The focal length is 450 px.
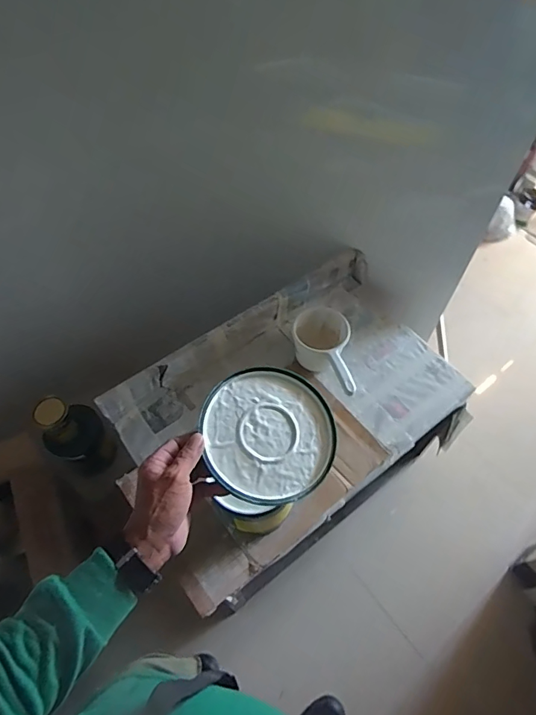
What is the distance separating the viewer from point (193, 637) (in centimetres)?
124.0

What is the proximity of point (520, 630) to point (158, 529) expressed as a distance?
1365 millimetres

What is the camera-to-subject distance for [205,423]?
548 mm

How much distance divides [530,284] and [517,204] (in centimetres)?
37.0

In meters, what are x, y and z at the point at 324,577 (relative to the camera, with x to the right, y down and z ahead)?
(0.170, 0.665, 1.364)

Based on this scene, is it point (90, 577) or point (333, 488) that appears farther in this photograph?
point (333, 488)

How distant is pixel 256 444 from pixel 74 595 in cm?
24.1

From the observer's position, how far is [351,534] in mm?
1420

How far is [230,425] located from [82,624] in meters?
0.249

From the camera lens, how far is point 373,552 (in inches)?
55.80

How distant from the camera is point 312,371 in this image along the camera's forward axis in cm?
117.1

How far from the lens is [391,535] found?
145.2 cm

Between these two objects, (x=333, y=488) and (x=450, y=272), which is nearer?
(x=333, y=488)

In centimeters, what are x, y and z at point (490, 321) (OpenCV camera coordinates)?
(104.0, -16.7, 210.9)

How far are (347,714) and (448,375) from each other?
93.9 centimetres

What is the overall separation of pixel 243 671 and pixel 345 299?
107.0cm

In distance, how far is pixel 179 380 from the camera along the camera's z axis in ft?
3.697

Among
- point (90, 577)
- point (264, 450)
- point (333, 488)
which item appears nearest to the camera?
point (90, 577)

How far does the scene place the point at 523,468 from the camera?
184.3cm

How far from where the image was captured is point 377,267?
4.183ft

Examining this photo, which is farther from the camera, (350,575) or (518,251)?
(518,251)

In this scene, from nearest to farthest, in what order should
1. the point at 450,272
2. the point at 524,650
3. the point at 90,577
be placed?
the point at 90,577 → the point at 450,272 → the point at 524,650

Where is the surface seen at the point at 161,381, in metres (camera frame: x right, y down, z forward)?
(-0.260, 0.059, 1.097)
